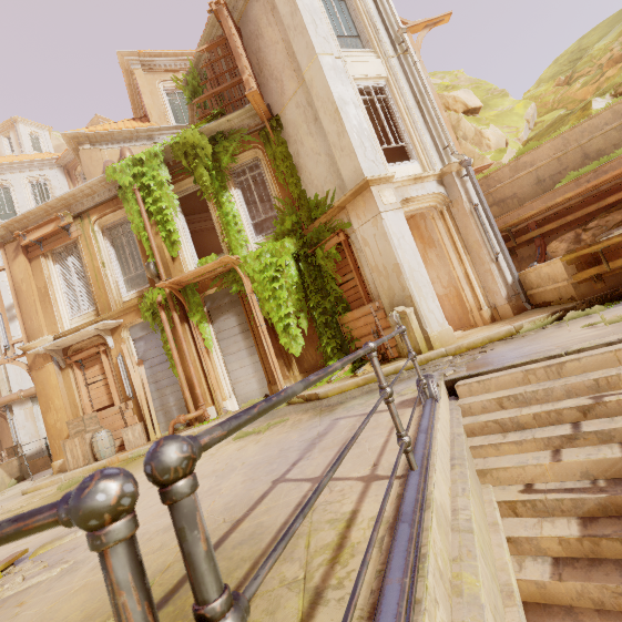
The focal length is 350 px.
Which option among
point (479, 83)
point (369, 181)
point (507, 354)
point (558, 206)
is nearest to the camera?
point (507, 354)

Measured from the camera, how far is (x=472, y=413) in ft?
15.9

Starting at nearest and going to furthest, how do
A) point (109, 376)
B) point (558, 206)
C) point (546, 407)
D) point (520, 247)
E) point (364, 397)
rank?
point (546, 407), point (364, 397), point (558, 206), point (520, 247), point (109, 376)

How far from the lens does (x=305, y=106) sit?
34.0 feet

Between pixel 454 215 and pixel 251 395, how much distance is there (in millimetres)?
8327

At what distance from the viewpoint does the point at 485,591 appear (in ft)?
6.75

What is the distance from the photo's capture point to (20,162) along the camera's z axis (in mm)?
25785

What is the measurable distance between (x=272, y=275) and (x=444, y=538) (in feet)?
31.7

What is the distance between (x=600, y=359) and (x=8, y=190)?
113 feet

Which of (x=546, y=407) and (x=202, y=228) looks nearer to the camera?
(x=546, y=407)

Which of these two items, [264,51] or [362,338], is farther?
[264,51]

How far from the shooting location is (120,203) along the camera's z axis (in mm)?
12781

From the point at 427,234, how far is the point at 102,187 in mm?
11341

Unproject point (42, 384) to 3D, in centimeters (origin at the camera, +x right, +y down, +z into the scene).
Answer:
(-927, 252, 1271)

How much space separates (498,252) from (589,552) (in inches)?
305

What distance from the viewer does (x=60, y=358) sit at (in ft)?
42.0

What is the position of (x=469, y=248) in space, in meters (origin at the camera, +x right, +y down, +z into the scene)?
(4.48, -1.76, 9.79)

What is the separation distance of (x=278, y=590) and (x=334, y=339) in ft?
28.8

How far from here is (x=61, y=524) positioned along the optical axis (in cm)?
66

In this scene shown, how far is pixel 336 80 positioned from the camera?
9459 millimetres

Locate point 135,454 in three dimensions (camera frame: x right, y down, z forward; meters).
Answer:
(-4.89, 4.00, 10.23)

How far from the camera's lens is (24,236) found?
13.0m

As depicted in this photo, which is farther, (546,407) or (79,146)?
(79,146)
